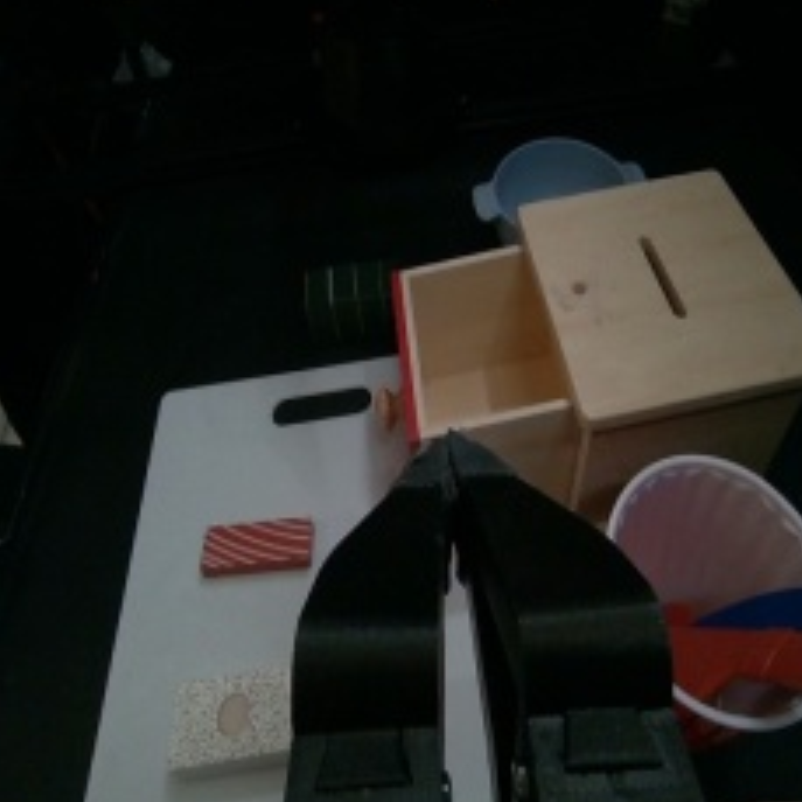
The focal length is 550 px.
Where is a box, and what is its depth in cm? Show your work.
Location: (628, 330)
Endpoints: (405, 412), (796, 291)
Apparent span = √((796 − 405)² + (412 − 291)²) = 409 px
Actual span ≈ 23.9 cm
Depth = focal length × actual span / apparent span = 550 × 23.9 / 409 = 32.1 cm
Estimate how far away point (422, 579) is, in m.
0.082
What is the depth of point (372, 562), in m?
0.086
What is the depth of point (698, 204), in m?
0.368
